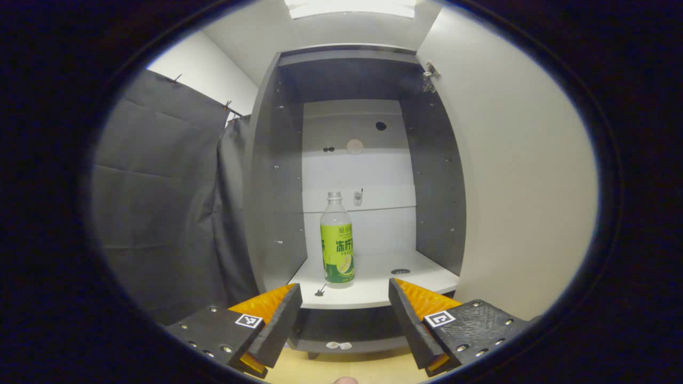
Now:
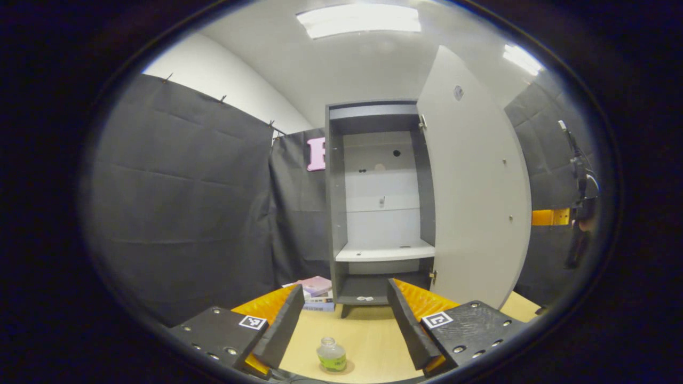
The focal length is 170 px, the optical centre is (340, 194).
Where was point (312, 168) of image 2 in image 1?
hidden
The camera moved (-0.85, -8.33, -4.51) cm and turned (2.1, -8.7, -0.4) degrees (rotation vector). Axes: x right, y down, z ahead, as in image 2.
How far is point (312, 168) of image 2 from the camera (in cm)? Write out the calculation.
Match in image 1: hidden, so can't triangulate
Estimated depth ≈ 85.4 cm
